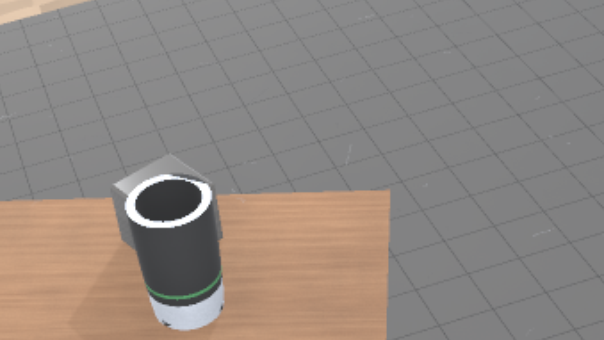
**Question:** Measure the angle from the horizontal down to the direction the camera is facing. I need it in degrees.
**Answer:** 37°.

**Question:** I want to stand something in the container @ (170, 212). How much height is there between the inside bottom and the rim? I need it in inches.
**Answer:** 1.7 in.

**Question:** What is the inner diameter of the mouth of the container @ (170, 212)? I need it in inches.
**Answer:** 1.0 in.

